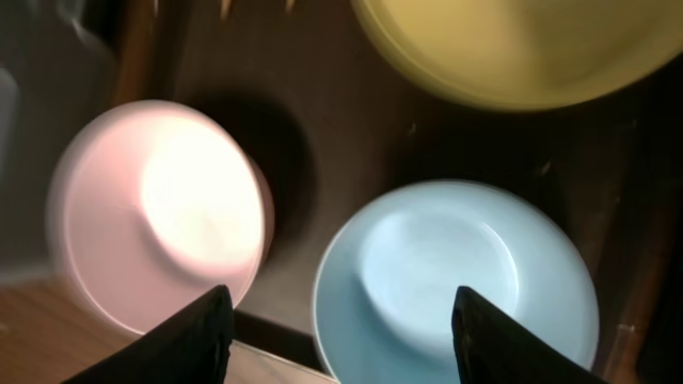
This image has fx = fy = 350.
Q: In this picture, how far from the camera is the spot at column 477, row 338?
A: 8.2 cm
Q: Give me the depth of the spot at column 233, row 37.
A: 22.1 cm
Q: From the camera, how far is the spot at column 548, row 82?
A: 18.7 cm
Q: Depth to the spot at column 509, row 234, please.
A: 18.1 cm
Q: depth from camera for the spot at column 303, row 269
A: 21.4 cm
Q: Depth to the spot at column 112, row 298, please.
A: 19.0 cm
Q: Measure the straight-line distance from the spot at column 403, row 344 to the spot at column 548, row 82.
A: 16.7 cm
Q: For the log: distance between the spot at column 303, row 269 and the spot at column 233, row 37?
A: 15.4 cm
